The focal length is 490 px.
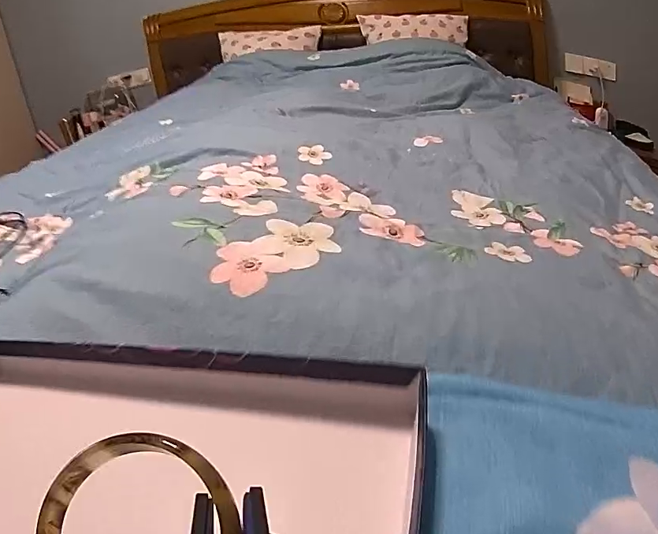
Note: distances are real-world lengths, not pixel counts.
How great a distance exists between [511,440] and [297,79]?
1639 millimetres

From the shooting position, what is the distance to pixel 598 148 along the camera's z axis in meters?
0.987

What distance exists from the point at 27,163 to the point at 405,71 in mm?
2178

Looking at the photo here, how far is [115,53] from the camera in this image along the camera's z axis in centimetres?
221.6

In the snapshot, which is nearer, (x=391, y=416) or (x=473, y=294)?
(x=391, y=416)

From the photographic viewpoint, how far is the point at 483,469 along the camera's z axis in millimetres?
203

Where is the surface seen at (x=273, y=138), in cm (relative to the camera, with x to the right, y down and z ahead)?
(-9.5, -24.8, 90.0)

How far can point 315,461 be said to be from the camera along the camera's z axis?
0.700ft

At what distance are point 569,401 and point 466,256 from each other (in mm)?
320

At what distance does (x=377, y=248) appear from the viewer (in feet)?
1.763

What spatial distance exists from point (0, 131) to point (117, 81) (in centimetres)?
73.9

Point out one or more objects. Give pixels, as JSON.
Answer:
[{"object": "brown mottled bangle", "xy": [65, 498]}]

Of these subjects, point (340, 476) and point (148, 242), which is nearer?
point (340, 476)

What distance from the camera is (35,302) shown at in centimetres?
47.8

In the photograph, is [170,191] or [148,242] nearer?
[148,242]

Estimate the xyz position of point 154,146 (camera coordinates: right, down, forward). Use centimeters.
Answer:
(-35.5, -27.1, 97.1)

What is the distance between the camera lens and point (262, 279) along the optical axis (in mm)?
472

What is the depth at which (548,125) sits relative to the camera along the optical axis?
116.0cm
